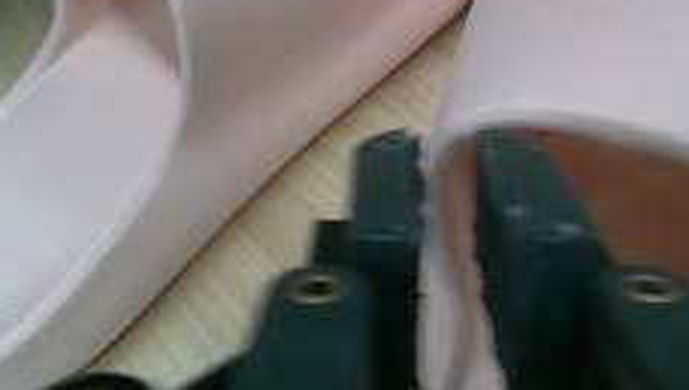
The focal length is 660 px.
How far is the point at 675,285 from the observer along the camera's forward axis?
6.9 centimetres

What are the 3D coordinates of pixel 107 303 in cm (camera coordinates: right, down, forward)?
(-6.9, 3.1, 20.0)

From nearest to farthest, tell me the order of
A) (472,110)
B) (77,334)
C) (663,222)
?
(472,110)
(663,222)
(77,334)

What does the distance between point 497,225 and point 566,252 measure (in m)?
0.01

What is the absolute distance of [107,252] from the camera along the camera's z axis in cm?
19.2

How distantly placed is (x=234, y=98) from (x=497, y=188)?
11.5cm

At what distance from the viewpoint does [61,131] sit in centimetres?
21.7

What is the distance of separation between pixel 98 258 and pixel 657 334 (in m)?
0.16

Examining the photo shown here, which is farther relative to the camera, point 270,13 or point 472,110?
point 270,13

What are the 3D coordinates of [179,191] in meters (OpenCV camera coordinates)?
(-0.047, -0.001, 0.195)

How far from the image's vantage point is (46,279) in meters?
0.20

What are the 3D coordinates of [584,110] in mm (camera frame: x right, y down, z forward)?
(40, -14, 105)

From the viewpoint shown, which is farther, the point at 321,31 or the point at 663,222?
the point at 321,31

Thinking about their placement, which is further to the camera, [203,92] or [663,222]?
[203,92]

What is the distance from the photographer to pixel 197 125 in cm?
18.6

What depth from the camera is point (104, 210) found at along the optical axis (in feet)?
0.66

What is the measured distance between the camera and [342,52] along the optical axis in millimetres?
194

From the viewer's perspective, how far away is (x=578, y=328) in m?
0.07

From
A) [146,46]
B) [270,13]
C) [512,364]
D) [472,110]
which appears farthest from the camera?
[146,46]

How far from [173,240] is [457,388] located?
0.10 m

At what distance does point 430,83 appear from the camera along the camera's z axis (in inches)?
8.24

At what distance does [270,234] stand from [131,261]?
41 millimetres
